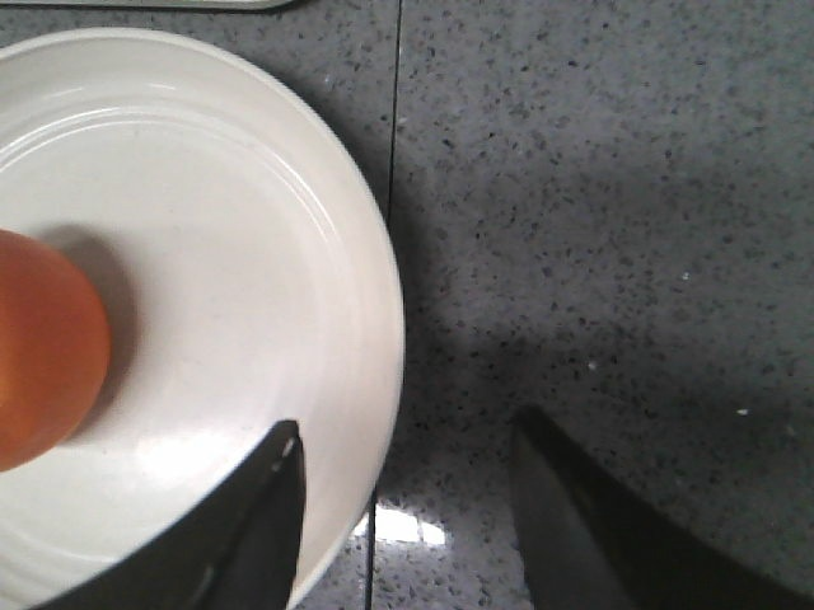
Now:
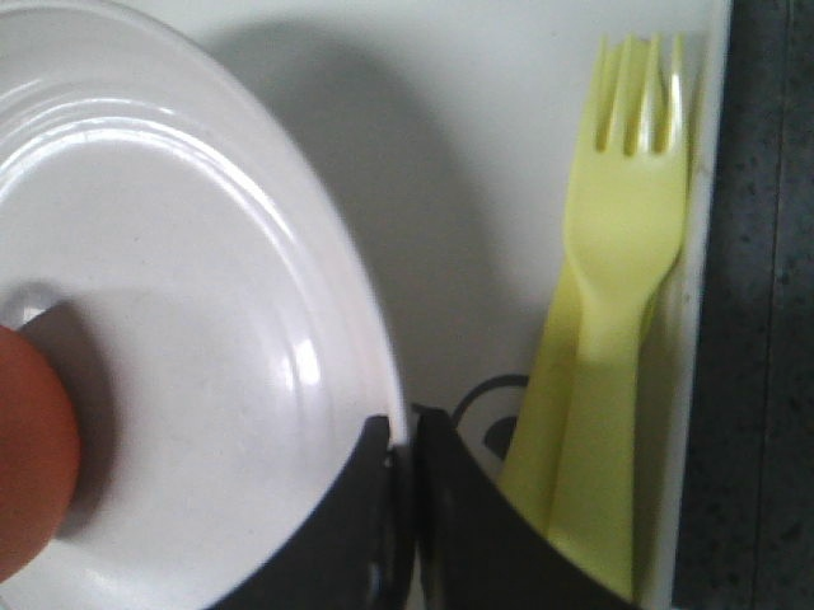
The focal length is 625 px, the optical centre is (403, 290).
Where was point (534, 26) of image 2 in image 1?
out of view
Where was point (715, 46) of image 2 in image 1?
out of view
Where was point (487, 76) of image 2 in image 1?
out of view
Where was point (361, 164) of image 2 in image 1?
out of view
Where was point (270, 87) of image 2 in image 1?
out of view
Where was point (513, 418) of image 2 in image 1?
out of view
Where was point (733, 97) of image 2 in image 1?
out of view
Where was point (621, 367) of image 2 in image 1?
out of view
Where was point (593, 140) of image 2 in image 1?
out of view
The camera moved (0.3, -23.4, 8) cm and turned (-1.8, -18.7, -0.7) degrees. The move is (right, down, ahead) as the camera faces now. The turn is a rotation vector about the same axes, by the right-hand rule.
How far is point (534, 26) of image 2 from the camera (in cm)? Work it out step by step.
In image 1: out of view, so can't triangulate
Depth by eye: about 16.3 cm
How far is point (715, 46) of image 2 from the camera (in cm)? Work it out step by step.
In image 1: out of view, so can't triangulate
Depth by eye: about 13.4 cm
